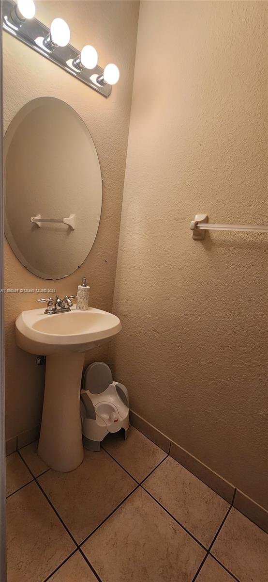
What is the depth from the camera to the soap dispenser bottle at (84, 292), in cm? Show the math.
Edge pixels: (84, 277), (81, 310)
True size across the view ≈ 16.8 cm
Size in pixels = √((84 − 81)² + (310 − 277)²) = 33 px
Focal length ≈ 240 px
Distance = focal length × true size ÷ size in pixels = 240 × 16.8 ÷ 33 = 122.2 cm
